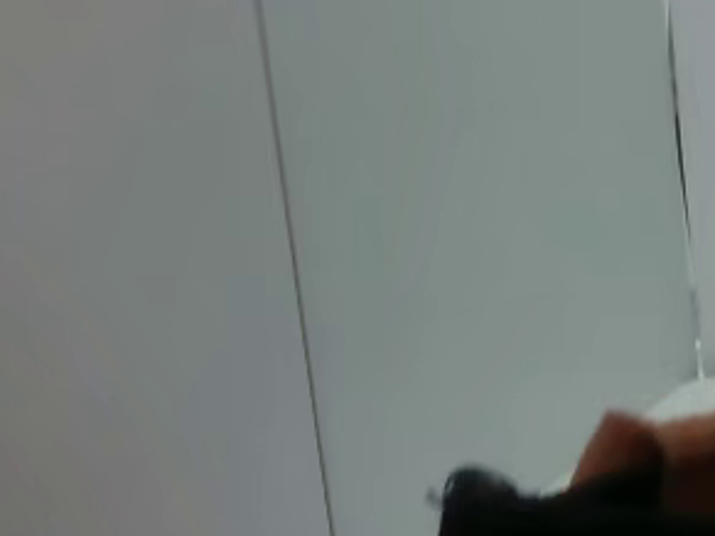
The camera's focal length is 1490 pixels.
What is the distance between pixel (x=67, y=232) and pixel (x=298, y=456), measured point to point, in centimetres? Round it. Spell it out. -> Seventeen centimetres
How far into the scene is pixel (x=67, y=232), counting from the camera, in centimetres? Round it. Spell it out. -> Fifty-six centimetres
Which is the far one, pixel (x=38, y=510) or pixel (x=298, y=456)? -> Pixel (x=298, y=456)
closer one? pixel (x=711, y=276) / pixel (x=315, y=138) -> Pixel (x=315, y=138)
